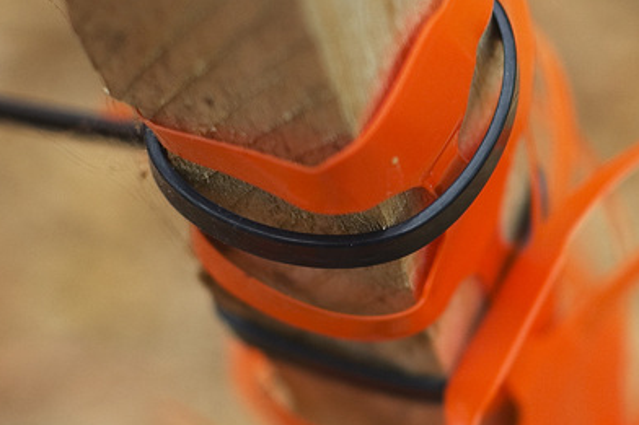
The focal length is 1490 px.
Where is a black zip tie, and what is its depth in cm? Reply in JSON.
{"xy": [352, 241], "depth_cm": 18.5}
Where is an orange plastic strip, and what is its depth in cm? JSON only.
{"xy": [395, 118], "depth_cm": 17.7}
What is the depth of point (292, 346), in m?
0.215
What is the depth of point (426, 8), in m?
0.182
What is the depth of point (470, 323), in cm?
22.3
